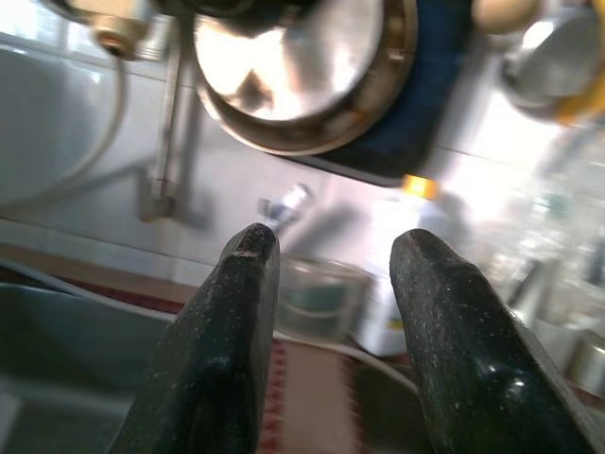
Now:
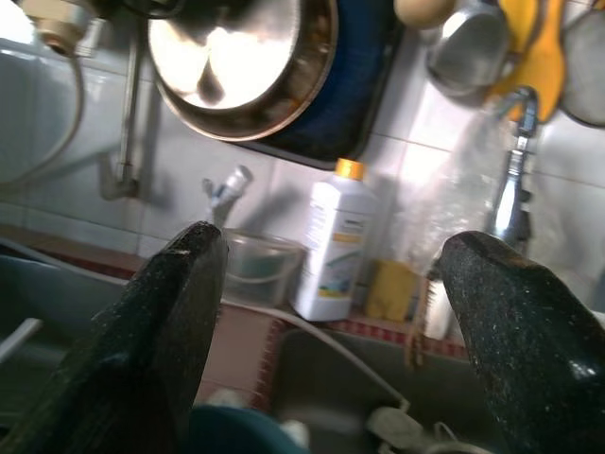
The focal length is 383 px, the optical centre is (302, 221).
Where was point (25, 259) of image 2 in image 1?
[47, 290]
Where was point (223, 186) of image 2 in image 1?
[281, 206]
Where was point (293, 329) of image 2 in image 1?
[360, 366]
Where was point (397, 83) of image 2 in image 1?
[463, 93]
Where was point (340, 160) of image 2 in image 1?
[408, 176]
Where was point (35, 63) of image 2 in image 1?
[56, 66]
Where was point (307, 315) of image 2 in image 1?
[375, 349]
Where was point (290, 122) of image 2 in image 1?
[359, 134]
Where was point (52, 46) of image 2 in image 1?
[106, 47]
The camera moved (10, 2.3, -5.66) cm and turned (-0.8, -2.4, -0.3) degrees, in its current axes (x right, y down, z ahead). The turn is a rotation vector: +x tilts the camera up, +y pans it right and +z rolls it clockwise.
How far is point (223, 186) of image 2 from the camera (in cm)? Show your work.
Same point in image 1: (281, 206)
Lens distortion: small
Without the rotation = (281, 206) rotated by (0.8, 2.4, 0.3) degrees = (297, 201)
Shift in x = 297 - 223 = 74 px
Pixels from centre = 297 - 302 = -5 px
Depth = (focal length × move right - pixels from centre × move ahead) / shift = (383 × 10 - (-5) × (-5.66)) / 74 = (3830 - 28.3) / 74 = 3801.7 / 74 = 51.4 cm
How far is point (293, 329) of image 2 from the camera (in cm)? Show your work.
Same point in image 1: (360, 366)
Lens distortion: small
Without the rotation = (360, 366) rotated by (0.8, 2.4, 0.3) degrees = (375, 361)
Shift in x = 375 - 293 = 82 px
Pixels from centre = 375 - 302 = 73 px
Depth = (focal length × move right - pixels from centre × move ahead) / shift = (383 × 10 - 73 × (-5.66)) / 82 = (3830 - (-413.18)) / 82 = 4243.18 / 82 = 51.7 cm
